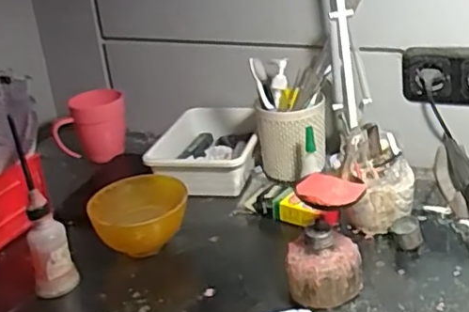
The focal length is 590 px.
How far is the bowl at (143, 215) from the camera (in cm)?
70.0
